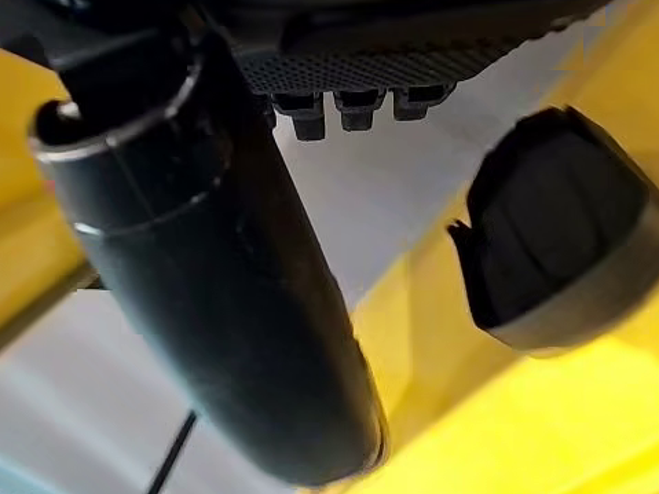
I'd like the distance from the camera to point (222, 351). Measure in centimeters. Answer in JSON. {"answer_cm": 6.3}
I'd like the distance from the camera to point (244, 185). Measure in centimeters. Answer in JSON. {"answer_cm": 5.5}
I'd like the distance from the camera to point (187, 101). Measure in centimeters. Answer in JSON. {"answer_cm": 4.9}
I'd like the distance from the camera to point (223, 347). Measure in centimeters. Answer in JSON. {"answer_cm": 6.3}
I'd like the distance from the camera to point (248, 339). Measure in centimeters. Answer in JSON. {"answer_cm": 6.4}
